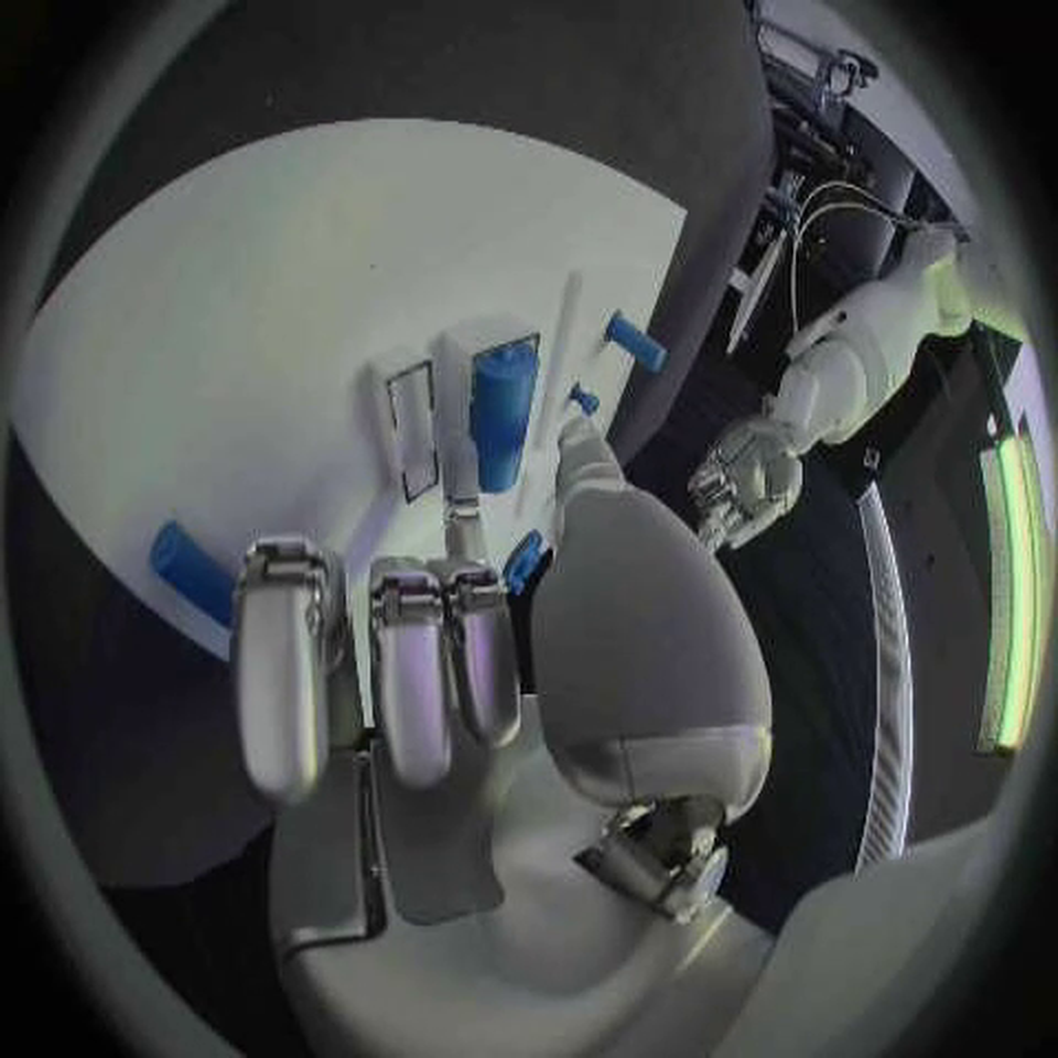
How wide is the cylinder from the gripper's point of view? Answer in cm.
2.5 cm.

